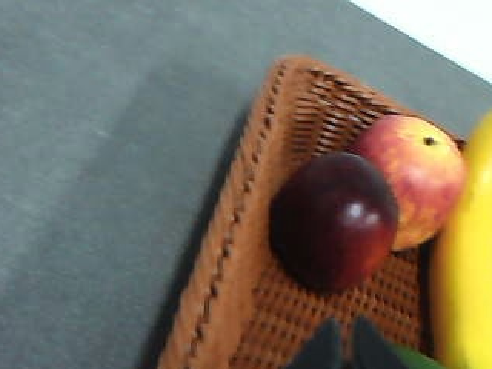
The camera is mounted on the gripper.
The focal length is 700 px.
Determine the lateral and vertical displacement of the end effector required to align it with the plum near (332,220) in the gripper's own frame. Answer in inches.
left by 0.3; down by 2.5

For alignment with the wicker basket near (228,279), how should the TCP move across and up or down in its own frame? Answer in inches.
left by 1.7; down by 2.1

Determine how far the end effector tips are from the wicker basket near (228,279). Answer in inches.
5.4

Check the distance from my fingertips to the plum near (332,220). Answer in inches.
7.8

